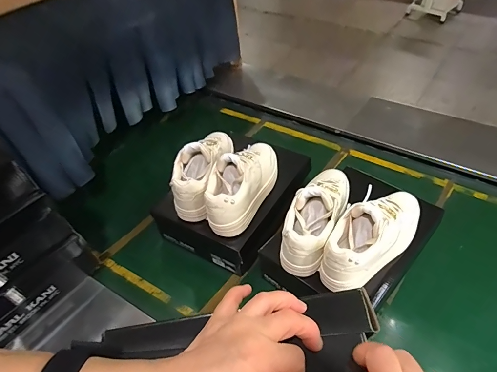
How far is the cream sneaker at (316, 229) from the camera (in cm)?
61.5
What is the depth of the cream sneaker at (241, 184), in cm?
67.9
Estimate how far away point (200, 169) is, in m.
0.66
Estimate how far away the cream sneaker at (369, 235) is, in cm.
57.4
